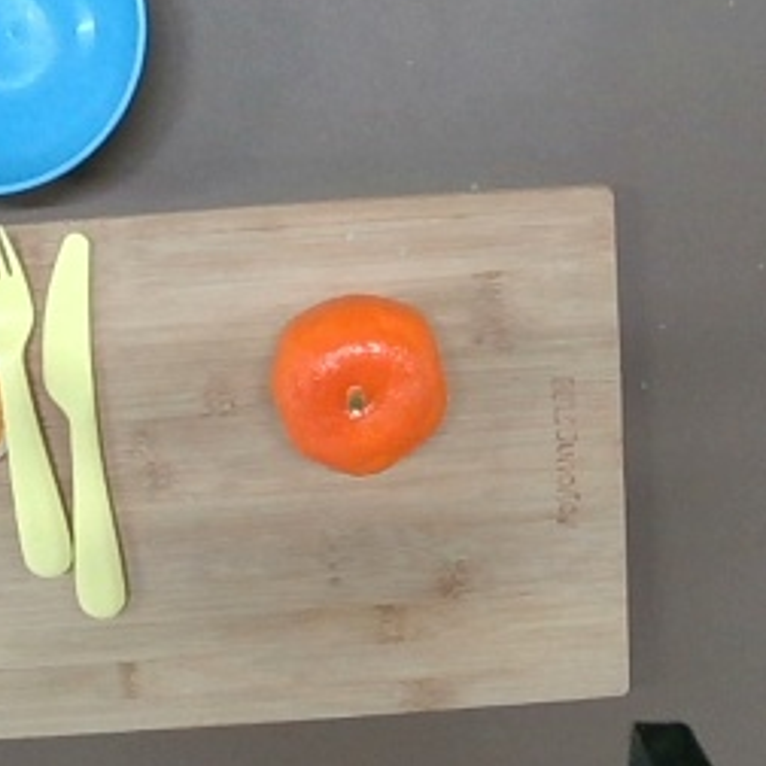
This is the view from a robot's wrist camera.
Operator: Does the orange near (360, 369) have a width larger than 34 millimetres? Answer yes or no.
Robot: yes
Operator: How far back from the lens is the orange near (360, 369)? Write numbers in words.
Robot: four hundred sixty-eight millimetres
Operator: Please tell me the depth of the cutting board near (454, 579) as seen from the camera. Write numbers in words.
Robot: five hundred thirty-nine millimetres
